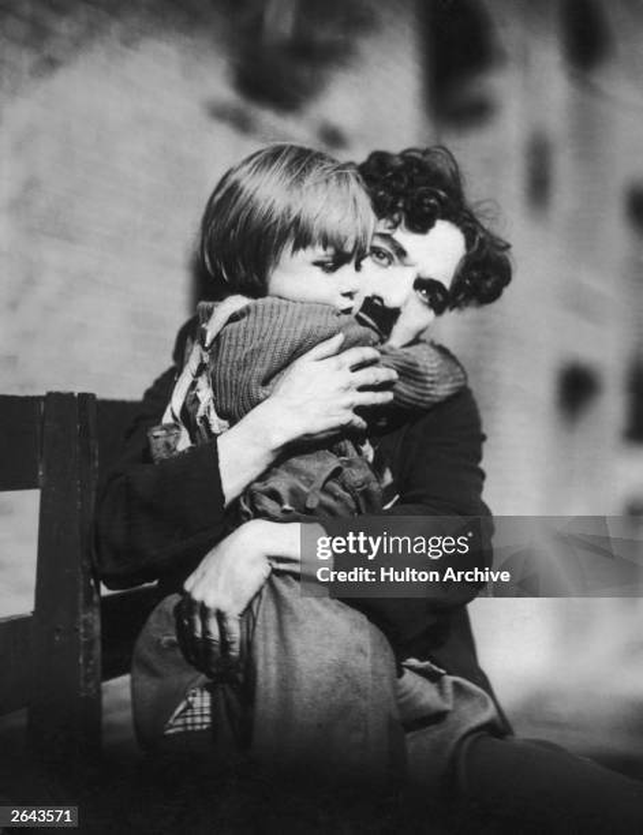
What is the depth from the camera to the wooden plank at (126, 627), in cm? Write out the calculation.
Edges: (125, 591), (125, 674)
Actual size across the line of sight ≈ 22.3 cm
Size in pixels = 674 - 591 = 83 px
Focal length ≈ 820 px
Depth = focal length · actual size / size in pixels = 820 · 22.3 / 83 = 220.3 cm
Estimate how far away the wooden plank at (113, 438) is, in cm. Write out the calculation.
Edges: (102, 399), (102, 473)
Actual size across the line of sight ≈ 20.4 cm
Size in pixels = 473 - 399 = 74 px
Depth = focal length · actual size / size in pixels = 820 · 20.4 / 74 = 226.1 cm
